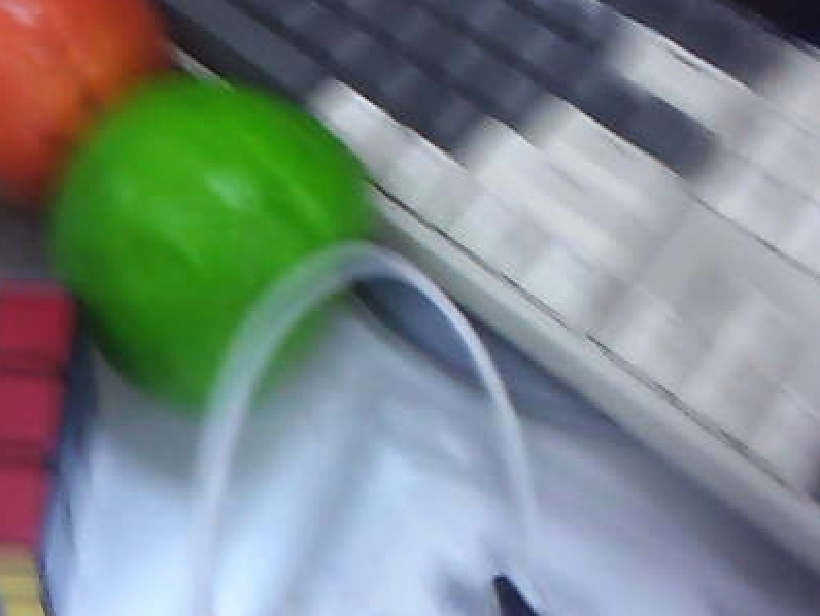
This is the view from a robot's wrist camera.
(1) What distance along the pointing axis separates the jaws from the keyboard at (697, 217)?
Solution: 16.7 centimetres.
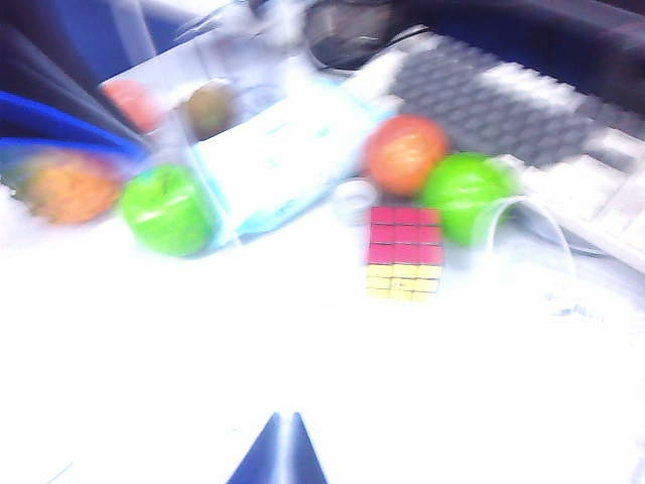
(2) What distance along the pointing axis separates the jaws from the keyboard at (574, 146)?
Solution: 34.4 centimetres.
